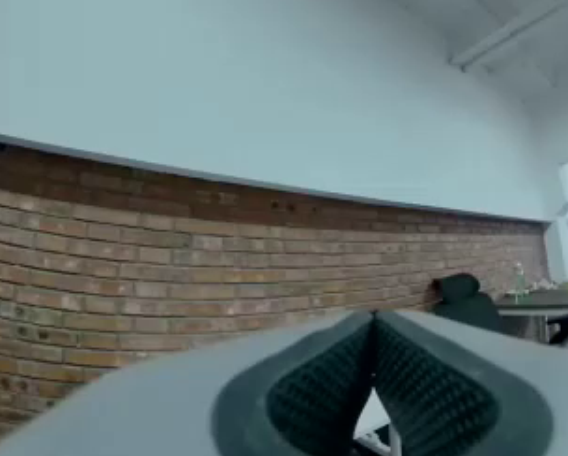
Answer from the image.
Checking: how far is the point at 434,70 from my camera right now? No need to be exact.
Around 64 in.
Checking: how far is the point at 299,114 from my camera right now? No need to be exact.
Around 45 in.
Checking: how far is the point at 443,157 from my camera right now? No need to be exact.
Around 59 in.
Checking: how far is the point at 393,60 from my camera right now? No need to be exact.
Around 57 in.
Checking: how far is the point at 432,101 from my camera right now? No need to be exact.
Around 61 in.
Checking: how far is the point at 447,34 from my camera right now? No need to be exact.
Around 72 in.
